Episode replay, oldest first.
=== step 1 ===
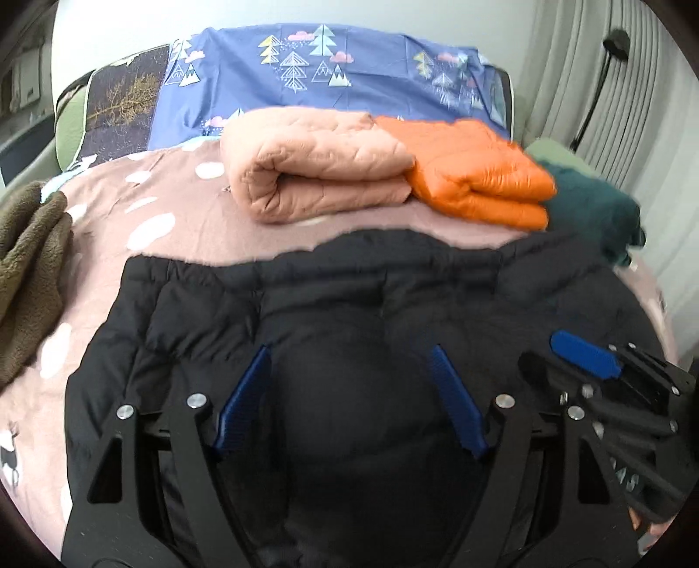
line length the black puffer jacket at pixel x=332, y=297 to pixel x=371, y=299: 2.8 cm
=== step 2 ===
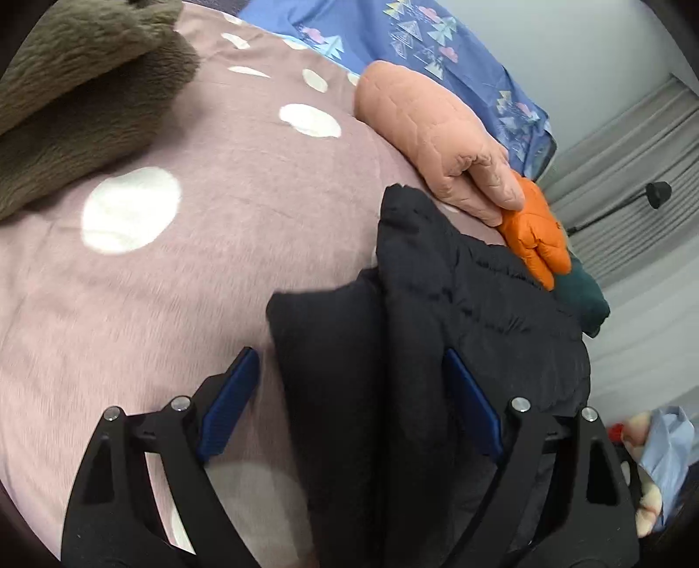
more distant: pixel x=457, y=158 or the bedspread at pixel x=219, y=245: pixel x=457, y=158
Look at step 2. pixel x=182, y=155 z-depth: 14.5 cm
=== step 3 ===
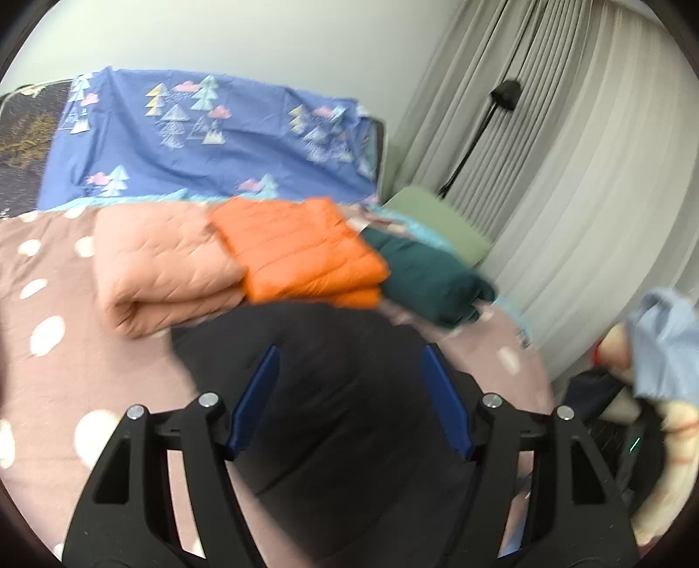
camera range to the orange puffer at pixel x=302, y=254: 40.0 cm
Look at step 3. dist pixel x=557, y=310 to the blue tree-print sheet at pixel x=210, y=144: 149.9 cm
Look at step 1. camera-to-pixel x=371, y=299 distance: 18.7 cm
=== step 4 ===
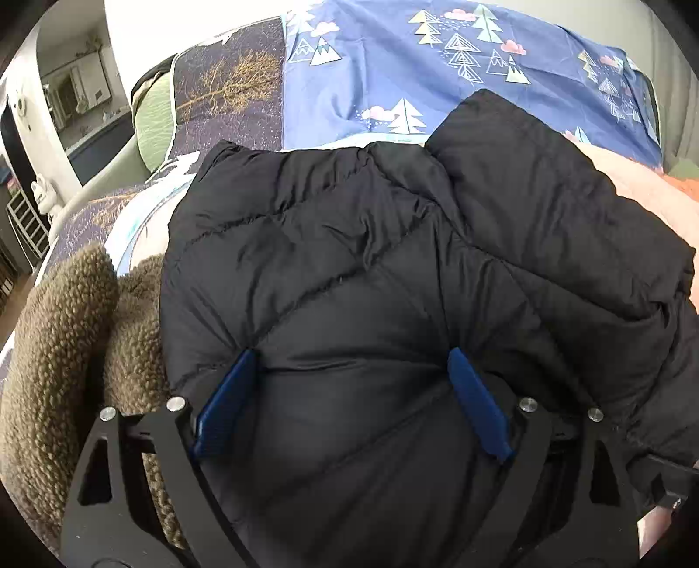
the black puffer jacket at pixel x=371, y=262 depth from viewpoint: 13.5 cm
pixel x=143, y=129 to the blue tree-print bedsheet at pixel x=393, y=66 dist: 93.6 cm
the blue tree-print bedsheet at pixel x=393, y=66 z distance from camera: 56.0 cm
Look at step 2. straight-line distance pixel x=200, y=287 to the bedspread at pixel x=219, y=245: 2.7 cm
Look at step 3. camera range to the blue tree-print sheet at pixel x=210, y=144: 79.9 cm
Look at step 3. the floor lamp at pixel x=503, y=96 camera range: 79.3 cm
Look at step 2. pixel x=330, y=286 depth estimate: 16.5 cm
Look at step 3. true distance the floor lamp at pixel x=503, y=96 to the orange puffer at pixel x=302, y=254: 108.3 cm
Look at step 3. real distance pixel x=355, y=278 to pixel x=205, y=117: 84.9 cm
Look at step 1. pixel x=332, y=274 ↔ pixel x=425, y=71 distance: 107.5 cm
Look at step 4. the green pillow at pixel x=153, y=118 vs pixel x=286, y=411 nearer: pixel x=286, y=411
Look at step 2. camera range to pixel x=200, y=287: 12.2 cm
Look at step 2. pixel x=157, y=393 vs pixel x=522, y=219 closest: pixel x=157, y=393
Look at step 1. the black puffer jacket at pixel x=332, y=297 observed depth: 17.9 cm
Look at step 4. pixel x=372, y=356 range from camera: 10.9 cm
